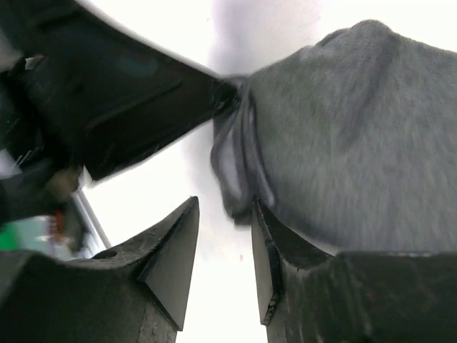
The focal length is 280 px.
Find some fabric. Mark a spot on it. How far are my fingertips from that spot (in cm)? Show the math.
Where the fingertips would meet: pixel (224, 205), depth ≈ 14.9 cm
Fabric: pixel (338, 135), depth ≈ 13.2 cm
Ahead = object depth - fingertip depth = 13.2 - 14.9 = -1.7 cm
Right of the fingertips ≈ 5.4 cm
Down from the fingertips ≈ -3.5 cm
Straight-line distance = sqrt(ahead^2 + right^2 + down^2) = sqrt((-1.7)^2 + 5.4^2 + (-3.5)^2) = 6.7 cm
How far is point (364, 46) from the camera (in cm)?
12.0
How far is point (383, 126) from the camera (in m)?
0.121
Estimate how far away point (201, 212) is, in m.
0.206
